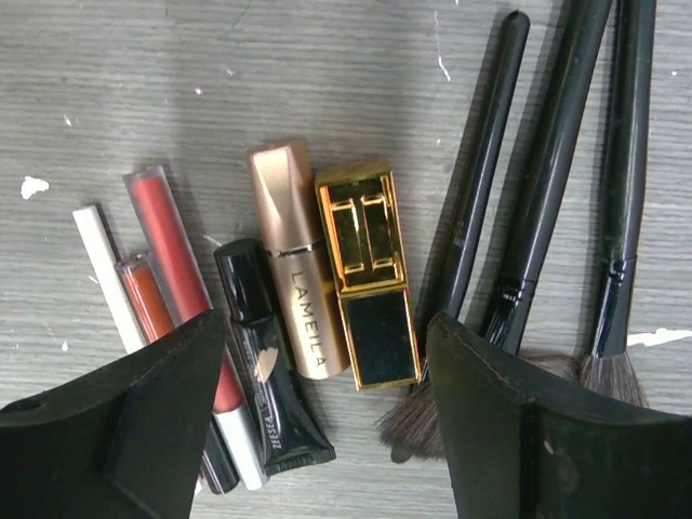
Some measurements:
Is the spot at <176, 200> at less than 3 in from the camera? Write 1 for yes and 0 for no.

0

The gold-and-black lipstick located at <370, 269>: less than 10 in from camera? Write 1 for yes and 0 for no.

1

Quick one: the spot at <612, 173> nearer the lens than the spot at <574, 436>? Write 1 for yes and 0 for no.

0

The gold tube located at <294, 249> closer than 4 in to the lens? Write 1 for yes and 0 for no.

0

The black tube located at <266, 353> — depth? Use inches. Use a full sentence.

From the look of it, the black tube located at <266, 353> is 6.3 in from the camera.

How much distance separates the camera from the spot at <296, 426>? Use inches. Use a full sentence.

From the viewpoint of this photo, the spot at <296, 426> is 7.0 in away.

